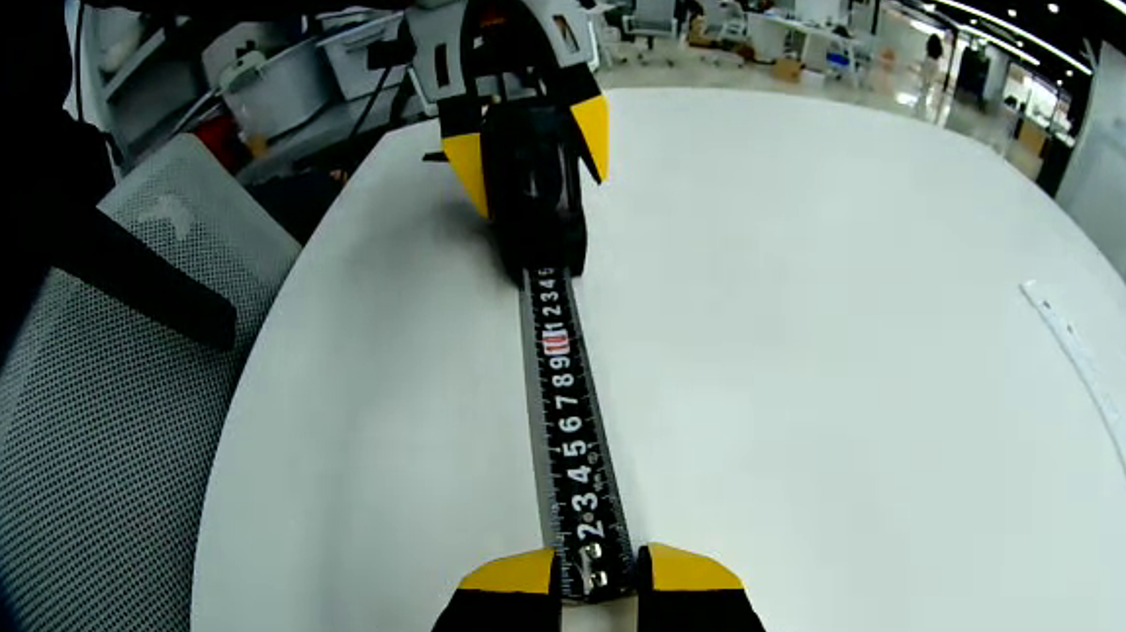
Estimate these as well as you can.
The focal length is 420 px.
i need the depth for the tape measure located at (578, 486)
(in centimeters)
13.1 centimeters or so.
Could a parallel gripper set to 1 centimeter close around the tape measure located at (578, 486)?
no
